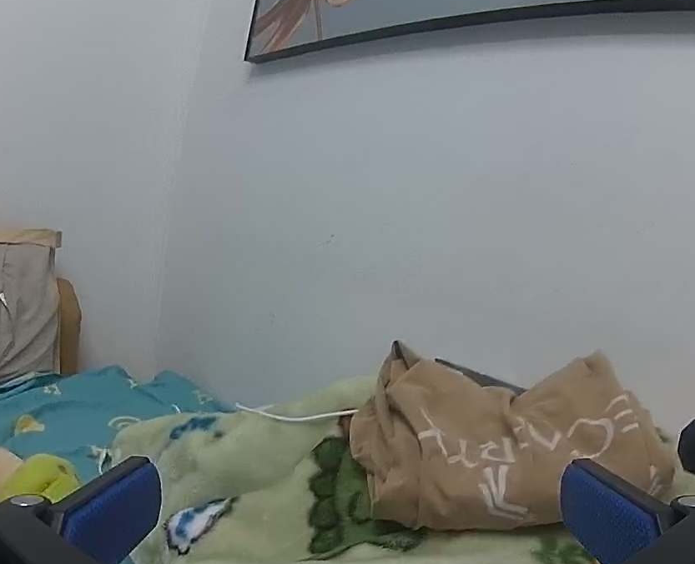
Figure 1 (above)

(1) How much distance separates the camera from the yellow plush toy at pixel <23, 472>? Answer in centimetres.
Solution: Depth: 67.2 cm.
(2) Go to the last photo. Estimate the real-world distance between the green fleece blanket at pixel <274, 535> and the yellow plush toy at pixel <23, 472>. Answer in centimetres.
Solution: Close to 40.0 cm.
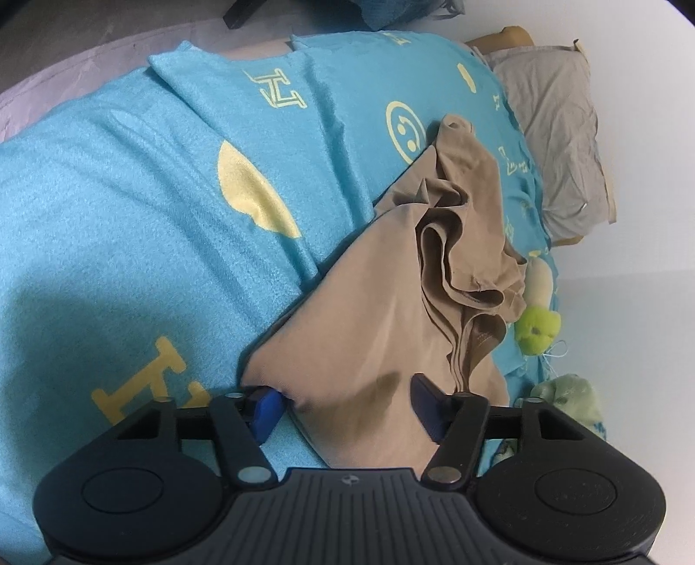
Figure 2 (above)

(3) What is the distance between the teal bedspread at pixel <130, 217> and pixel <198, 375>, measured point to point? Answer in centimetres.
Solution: Roughly 7.5 cm.
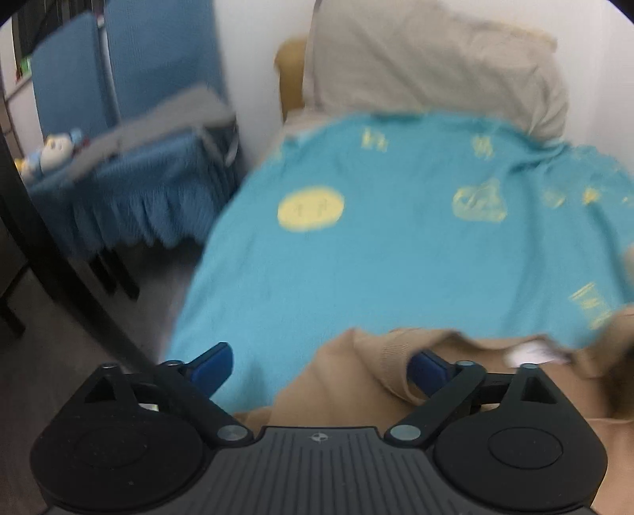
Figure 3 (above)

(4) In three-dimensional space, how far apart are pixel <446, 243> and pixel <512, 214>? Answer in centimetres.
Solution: About 9.6 cm, straight-line.
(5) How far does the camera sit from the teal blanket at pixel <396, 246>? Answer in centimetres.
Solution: Depth: 21.8 cm.
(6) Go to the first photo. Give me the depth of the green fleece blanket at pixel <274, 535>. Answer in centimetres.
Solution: Somewhere near 46.9 cm.
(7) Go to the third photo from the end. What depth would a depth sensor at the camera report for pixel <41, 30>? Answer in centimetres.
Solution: About 130.4 cm.
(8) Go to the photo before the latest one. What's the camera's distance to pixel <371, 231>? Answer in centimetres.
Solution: Depth: 18.5 cm.
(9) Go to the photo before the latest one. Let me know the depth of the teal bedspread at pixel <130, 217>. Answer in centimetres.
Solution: It's about 11.1 cm away.
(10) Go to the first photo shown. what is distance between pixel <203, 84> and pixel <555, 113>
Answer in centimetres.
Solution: They're about 103.0 cm apart.
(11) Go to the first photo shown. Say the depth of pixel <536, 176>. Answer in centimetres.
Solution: Its depth is about 78.0 cm.
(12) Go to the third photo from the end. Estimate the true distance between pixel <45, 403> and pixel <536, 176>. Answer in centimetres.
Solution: roughly 94.7 cm
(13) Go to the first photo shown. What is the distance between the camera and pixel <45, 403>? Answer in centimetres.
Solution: Depth: 107.1 cm.
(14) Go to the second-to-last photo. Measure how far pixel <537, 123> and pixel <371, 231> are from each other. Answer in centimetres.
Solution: Best guess: 91.0 cm.
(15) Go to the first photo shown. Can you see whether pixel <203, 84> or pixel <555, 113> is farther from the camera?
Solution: Pixel <203, 84> is further away.
